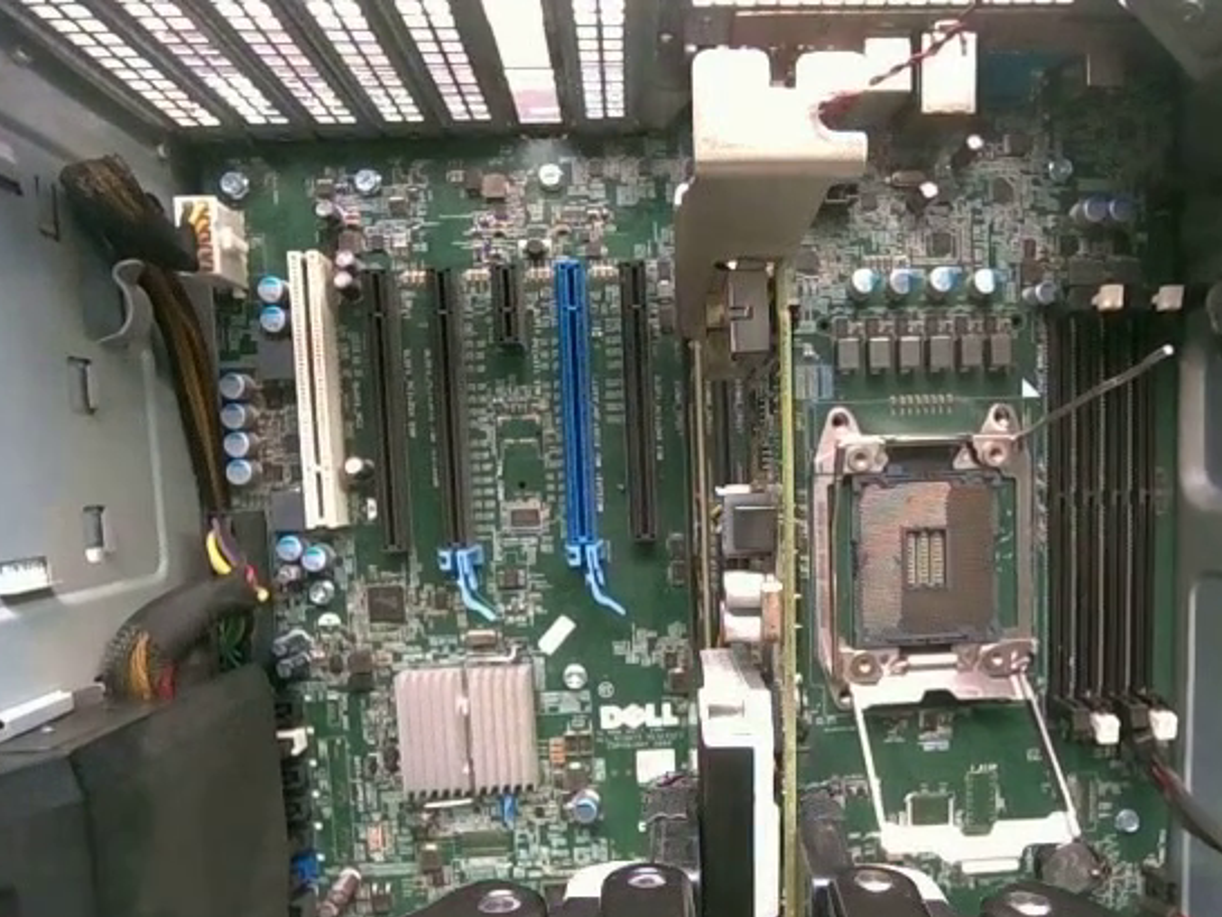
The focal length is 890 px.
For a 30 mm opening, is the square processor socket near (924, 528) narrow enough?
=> No
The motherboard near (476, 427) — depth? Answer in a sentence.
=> The camera is 292 mm from the motherboard near (476, 427).
